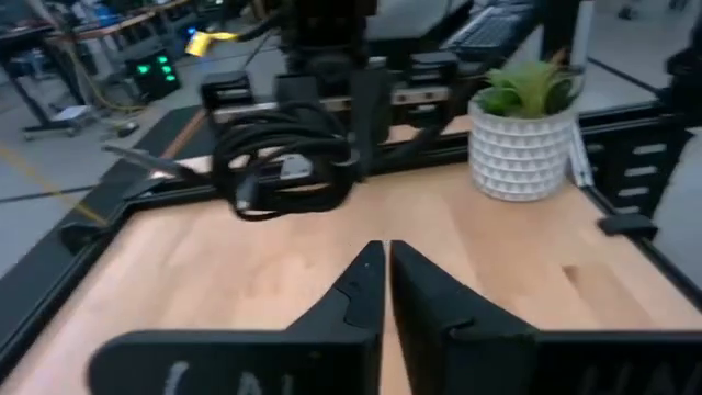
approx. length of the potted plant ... 18 centimetres.
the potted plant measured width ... 12 centimetres.
